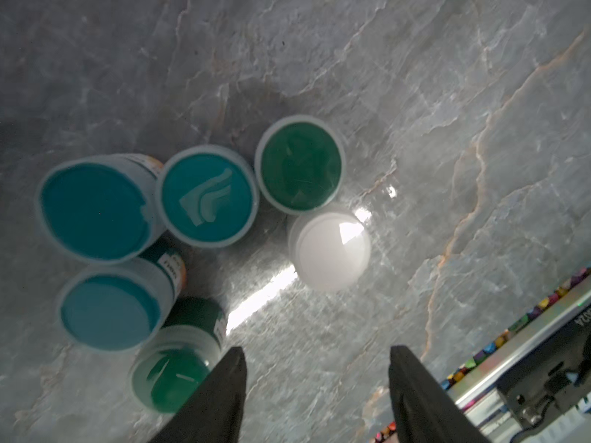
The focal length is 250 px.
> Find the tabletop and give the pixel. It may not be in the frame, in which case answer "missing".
(494, 115)
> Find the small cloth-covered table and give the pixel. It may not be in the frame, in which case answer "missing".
missing
